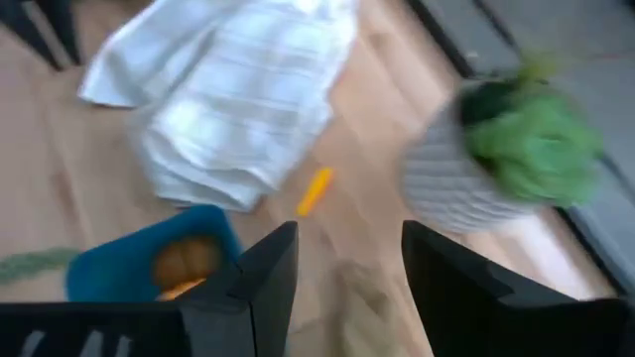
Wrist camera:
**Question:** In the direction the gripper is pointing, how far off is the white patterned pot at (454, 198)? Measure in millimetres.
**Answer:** 176

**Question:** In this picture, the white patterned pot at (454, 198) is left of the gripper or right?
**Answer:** right

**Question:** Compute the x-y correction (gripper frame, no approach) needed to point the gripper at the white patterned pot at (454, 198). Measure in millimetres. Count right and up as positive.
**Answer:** (110, -66)

